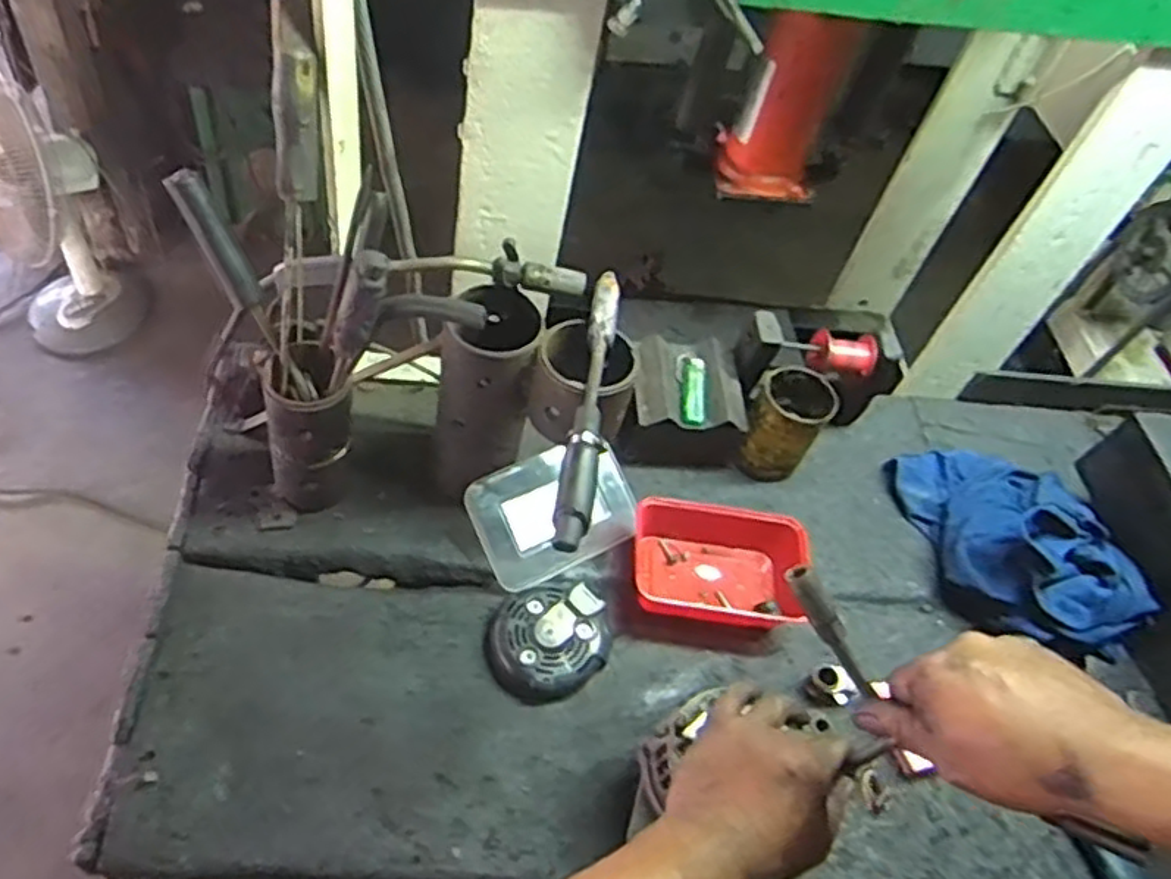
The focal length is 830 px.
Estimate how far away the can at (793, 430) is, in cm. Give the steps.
Edges: (815, 371), (743, 473)
Physical span ≈ 13.8 cm
Span in pixels = sqrt((815 - 743)^2 + (473 - 371)^2) = 125 px
Distance from the camera = focal length * physical span / span in pixels = 830 * 13.8 / 125 = 91.6 cm
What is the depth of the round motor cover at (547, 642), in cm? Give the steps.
Edges: (483, 642), (611, 642)
Physical span ≈ 12.2 cm
Span in pixels = 611 - 483 = 128 px
Distance from the camera = focal length * physical span / span in pixels = 830 * 12.2 / 128 = 79.1 cm
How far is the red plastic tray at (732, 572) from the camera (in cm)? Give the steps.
Edges: (633, 540), (812, 563)
Physical span ≈ 18.5 cm
Span in pixels = sqrt((812 - 633)^2 + (563 - 540)^2) = 180 px
Distance from the camera = focal length * physical span / span in pixels = 830 * 18.5 / 180 = 85.3 cm
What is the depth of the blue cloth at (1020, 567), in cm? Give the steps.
Edges: (901, 454), (1113, 659)
Physical span ≈ 30.6 cm
Span in pixels = sqrt((1113 - 901)^2 + (659 - 454)^2) = 295 px
Distance from the camera = focal length * physical span / span in pixels = 830 * 30.6 / 295 = 86.1 cm
